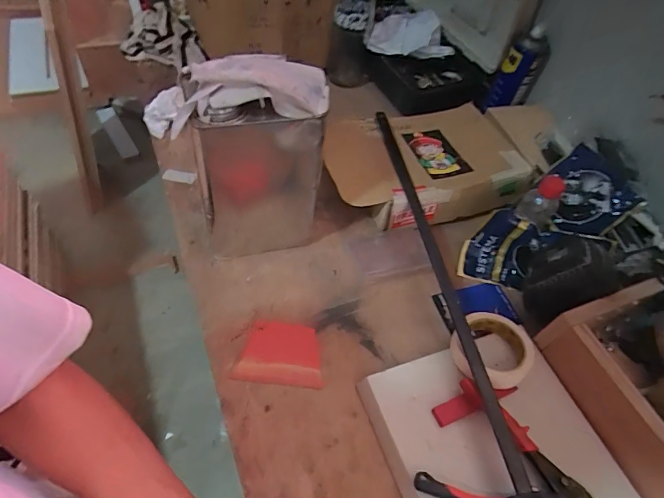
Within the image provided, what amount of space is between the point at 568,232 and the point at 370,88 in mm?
536

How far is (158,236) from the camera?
161.7cm

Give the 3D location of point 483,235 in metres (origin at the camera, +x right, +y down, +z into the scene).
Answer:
(0.228, -0.020, 0.649)

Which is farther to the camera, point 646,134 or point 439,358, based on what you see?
point 646,134

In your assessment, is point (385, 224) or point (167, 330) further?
point (167, 330)

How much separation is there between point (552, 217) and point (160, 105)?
695 mm

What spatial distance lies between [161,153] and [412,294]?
21.07 inches

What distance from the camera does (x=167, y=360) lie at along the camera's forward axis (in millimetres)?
1362

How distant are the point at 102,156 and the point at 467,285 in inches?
74.96

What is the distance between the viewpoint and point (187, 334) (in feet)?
4.613

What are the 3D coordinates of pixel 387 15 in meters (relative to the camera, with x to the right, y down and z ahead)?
(0.126, -0.532, 0.983)

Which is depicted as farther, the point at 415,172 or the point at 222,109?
the point at 415,172

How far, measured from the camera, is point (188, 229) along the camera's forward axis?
68.0 centimetres

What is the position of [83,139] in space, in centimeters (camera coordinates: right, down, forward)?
(-90.8, -40.2, 157.6)

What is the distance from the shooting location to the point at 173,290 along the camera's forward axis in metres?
1.497

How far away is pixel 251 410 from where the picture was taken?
51.7 cm

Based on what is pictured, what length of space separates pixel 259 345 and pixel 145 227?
1280 mm

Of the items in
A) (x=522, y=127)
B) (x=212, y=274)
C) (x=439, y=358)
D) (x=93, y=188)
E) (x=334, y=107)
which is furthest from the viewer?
(x=93, y=188)

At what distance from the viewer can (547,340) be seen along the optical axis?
22.18 inches

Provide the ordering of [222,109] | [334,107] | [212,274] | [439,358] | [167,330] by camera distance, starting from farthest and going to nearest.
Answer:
[167,330], [334,107], [212,274], [439,358], [222,109]

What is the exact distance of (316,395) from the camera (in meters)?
0.534

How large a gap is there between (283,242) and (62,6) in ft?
3.562

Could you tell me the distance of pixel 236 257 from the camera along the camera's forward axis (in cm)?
64.5
